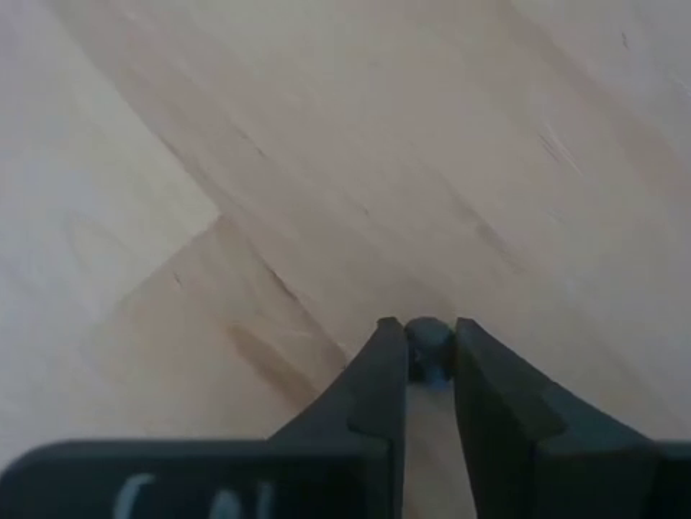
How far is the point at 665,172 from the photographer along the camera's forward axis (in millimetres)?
110

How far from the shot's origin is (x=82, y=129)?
131 mm

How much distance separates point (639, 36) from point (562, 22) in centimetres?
2.1

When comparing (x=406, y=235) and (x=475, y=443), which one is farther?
(x=406, y=235)

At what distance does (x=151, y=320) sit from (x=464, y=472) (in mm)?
84

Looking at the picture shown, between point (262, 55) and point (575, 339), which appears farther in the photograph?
point (262, 55)

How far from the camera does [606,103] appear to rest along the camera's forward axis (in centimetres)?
11.4

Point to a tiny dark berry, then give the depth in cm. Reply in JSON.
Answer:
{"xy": [426, 335], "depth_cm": 10.5}

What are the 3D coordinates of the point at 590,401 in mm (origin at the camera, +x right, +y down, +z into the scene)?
(58, 33, 104)

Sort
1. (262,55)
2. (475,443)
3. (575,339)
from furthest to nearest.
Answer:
1. (262,55)
2. (575,339)
3. (475,443)

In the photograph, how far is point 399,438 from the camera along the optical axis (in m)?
0.061

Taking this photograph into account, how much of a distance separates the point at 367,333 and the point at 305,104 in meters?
0.062

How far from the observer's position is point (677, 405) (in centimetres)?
10.2

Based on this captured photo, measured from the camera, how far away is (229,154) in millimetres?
125

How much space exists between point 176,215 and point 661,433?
0.426 feet

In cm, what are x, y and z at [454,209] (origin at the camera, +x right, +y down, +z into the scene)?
(2.7, -1.2, 11.5)

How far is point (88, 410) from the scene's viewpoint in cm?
12.0

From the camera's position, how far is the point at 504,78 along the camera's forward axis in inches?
4.68
